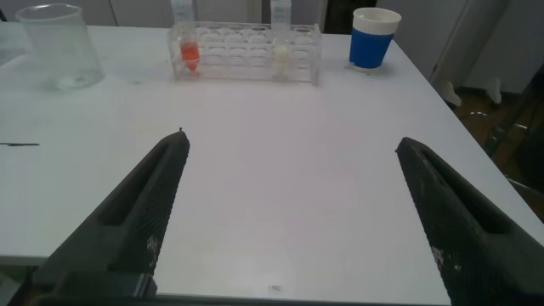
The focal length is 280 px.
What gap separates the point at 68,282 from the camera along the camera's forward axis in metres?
0.06

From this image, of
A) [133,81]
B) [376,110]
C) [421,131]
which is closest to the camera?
[421,131]

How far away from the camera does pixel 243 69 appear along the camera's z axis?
466mm

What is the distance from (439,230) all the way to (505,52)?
6.833ft

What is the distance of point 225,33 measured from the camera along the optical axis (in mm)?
447

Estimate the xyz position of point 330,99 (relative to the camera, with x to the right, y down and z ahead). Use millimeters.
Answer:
(93, -88, 425)

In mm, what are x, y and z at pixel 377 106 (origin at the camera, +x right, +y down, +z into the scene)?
(162, -74, 414)

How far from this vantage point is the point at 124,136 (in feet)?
1.14

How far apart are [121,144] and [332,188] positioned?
25.7 cm

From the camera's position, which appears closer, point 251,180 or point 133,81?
point 251,180

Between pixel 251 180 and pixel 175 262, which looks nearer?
pixel 175 262

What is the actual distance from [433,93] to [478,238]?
1.471 ft

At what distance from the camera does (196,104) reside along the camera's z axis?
406 millimetres

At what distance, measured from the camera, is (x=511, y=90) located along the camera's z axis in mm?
1707

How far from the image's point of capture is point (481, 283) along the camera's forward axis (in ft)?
0.23

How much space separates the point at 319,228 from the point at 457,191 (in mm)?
178

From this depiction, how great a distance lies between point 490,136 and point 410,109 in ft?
2.80

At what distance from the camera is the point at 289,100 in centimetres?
41.8

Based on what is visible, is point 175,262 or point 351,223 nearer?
point 175,262

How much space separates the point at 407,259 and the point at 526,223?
136 mm

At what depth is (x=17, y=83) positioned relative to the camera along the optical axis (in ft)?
1.45

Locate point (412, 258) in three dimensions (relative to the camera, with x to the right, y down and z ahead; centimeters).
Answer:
(12.4, 8.9, 23.7)

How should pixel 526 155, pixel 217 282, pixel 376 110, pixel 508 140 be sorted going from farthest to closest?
pixel 508 140, pixel 526 155, pixel 376 110, pixel 217 282
